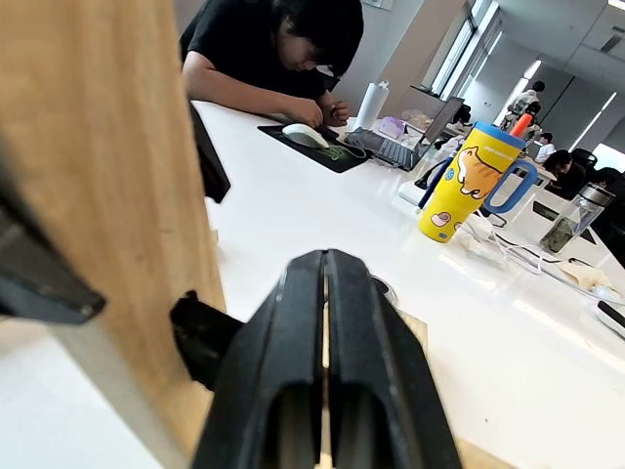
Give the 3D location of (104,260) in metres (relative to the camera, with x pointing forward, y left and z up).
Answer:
(0.062, 0.044, -0.002)

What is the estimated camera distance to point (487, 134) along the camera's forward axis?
0.399 meters

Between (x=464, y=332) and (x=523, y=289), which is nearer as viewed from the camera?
(x=464, y=332)

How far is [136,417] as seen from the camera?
8.9cm

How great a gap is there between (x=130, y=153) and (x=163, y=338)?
0.048m

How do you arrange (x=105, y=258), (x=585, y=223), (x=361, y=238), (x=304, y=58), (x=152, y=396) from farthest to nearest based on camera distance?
(x=304, y=58)
(x=585, y=223)
(x=361, y=238)
(x=152, y=396)
(x=105, y=258)

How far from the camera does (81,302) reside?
56 mm

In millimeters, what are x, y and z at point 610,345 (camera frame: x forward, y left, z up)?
(393, -397, -130)

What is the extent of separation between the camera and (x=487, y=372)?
27.1cm

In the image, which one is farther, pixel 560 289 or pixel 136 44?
pixel 560 289

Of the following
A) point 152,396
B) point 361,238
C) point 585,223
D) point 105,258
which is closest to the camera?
point 105,258

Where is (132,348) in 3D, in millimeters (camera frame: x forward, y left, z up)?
(73, 45, -24)

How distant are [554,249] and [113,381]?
0.771m

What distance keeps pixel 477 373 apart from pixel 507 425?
4.3 centimetres

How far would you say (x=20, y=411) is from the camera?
13.3cm

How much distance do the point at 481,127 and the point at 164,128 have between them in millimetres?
445

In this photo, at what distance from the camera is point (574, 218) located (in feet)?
1.996

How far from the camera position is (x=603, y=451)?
242 mm

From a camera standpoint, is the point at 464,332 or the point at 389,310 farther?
the point at 464,332

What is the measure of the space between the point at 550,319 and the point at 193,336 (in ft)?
1.517

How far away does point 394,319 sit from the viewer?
0.227ft

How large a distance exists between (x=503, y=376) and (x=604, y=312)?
1.054 feet

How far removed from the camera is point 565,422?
0.838 feet
